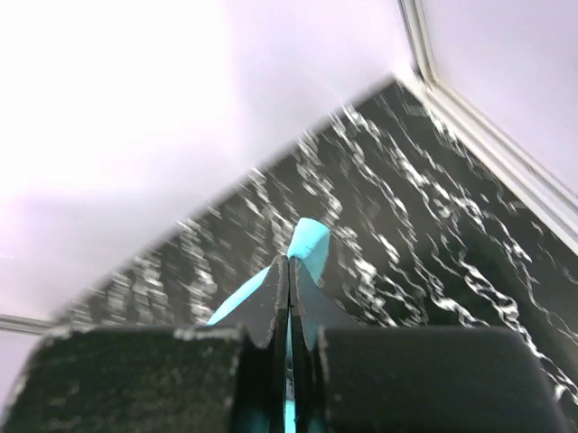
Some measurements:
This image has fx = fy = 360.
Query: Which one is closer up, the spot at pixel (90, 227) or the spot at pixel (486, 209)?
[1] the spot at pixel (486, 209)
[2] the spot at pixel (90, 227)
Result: 1
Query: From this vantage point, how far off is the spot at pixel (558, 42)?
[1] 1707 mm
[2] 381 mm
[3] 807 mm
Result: 2
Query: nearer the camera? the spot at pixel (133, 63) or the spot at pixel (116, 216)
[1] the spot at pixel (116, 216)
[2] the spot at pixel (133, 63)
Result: 2
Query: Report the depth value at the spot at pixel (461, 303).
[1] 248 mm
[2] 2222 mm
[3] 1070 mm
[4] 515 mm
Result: 4
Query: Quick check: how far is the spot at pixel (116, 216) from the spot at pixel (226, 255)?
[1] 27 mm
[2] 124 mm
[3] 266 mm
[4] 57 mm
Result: 3
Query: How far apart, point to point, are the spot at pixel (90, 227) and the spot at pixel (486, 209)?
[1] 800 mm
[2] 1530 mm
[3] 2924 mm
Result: 1
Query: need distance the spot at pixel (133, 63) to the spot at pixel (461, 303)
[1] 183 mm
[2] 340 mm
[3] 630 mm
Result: 3
